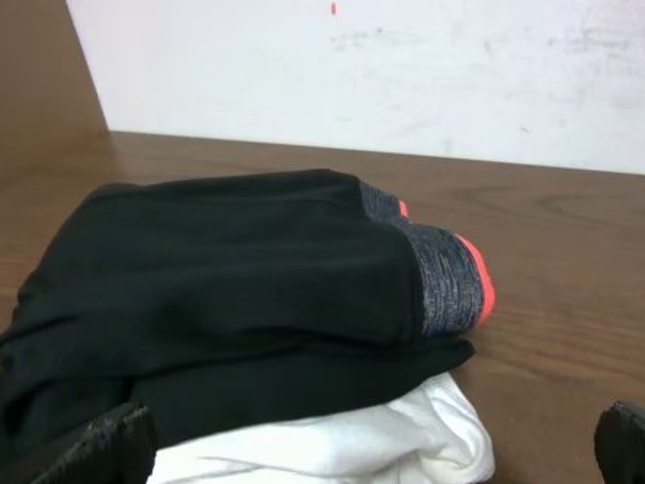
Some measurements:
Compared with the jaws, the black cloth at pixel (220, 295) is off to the left.
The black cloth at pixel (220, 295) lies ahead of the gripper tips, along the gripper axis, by 3.9in.
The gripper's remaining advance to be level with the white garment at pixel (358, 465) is 2.8in.
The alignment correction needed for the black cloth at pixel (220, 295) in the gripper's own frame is 2.6in left and 1.0in down.
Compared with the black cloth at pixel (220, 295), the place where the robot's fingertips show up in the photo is lower.
